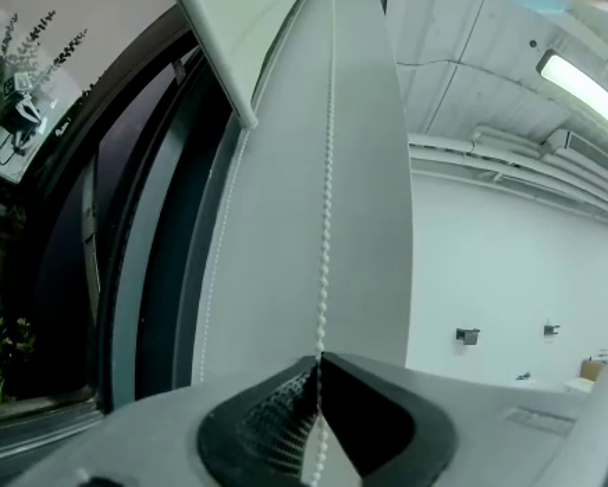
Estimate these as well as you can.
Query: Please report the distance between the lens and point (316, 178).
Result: It's roughly 23.7 centimeters from the lens.
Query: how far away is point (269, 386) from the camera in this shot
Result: 7.2 centimeters from the camera.
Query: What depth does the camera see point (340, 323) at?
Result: Somewhere near 19.1 centimeters.
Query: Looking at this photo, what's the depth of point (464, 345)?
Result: Approximately 140.1 centimeters.
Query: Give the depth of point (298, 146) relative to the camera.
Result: Estimated at 25.3 centimeters.
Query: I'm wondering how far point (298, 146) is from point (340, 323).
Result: Close to 21.3 centimeters.
